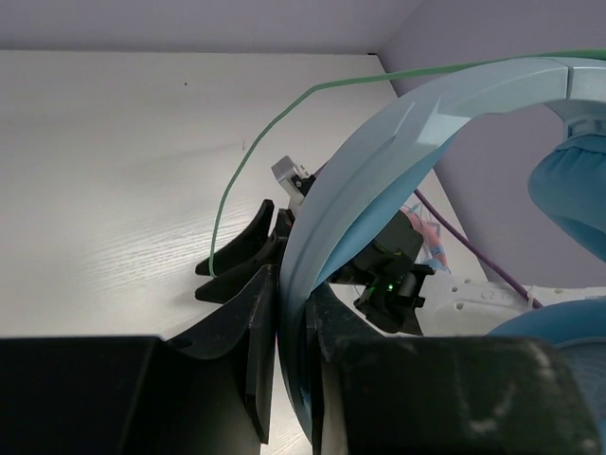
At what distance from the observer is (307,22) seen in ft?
2.268

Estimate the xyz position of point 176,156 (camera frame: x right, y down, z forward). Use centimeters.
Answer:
(-19.6, -11.5, 56.0)

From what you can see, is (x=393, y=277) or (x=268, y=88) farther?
(x=268, y=88)

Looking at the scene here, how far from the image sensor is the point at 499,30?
2.251 feet

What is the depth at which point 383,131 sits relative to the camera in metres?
0.104

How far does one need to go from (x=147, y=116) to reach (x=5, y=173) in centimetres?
19.9

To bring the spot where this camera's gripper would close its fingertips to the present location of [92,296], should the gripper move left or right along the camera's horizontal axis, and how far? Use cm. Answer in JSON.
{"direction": "left", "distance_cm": 25.3}

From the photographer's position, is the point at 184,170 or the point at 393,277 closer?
the point at 393,277

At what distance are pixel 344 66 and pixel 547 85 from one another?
2.656ft

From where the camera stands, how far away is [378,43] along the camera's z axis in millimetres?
862

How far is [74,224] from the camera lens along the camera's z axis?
1.513ft

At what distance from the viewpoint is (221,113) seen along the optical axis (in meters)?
0.627

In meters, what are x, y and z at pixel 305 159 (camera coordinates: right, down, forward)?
(-0.001, -0.135, 0.685)

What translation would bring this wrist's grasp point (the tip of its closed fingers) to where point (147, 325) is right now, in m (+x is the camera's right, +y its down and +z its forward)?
(-0.194, 0.101, 0.315)

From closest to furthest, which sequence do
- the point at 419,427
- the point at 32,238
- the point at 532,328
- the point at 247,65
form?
the point at 419,427 → the point at 532,328 → the point at 32,238 → the point at 247,65

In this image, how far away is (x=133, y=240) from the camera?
19.31 inches

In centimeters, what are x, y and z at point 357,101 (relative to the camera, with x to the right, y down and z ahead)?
(11.4, -28.8, 81.5)

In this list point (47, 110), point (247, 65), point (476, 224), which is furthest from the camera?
point (476, 224)

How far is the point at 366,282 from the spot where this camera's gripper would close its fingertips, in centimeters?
31.0

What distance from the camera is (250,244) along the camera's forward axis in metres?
0.440

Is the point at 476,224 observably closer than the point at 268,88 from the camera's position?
No

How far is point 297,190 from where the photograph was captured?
380 millimetres

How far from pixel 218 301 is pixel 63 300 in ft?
0.611

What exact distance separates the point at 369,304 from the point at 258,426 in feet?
1.143

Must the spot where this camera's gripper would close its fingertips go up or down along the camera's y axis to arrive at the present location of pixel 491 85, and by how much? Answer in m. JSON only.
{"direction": "up", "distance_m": 0.055}

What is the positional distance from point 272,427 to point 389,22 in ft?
2.679

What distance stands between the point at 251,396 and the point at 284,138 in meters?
0.635
